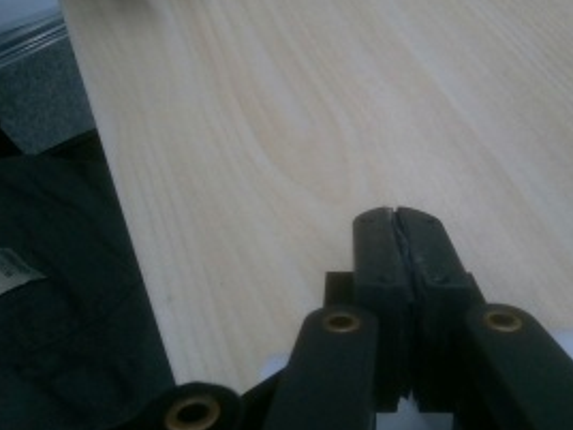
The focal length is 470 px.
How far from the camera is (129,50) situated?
0.627 ft

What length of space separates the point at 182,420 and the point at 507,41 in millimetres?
154

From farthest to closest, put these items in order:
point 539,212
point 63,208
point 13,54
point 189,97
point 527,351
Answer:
1. point 13,54
2. point 63,208
3. point 189,97
4. point 539,212
5. point 527,351

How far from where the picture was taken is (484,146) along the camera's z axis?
0.139 meters

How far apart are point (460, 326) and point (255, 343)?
7.5 centimetres

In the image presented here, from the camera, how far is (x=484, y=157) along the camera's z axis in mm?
137

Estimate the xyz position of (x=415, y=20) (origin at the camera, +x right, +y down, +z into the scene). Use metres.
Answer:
(0.047, -0.071, 0.165)

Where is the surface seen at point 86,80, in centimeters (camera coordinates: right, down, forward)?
(-7.6, -5.2, 18.9)

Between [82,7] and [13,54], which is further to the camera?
[13,54]

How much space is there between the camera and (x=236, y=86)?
6.75 inches

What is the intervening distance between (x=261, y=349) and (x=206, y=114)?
8.5cm

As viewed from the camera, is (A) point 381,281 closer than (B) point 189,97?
Yes

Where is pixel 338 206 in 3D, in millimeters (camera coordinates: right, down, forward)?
(16, -3, 143)

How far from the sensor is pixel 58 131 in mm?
1010

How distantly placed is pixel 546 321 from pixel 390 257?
6.2 cm

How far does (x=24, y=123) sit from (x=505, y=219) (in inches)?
43.97

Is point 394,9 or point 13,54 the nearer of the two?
point 394,9

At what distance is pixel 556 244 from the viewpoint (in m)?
0.121

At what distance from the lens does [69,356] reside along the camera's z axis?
0.211 m

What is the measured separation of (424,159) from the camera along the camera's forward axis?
0.142m

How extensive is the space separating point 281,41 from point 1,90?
1.133 metres

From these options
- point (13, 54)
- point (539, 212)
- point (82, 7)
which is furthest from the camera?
point (13, 54)

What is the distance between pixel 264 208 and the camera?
0.149 metres
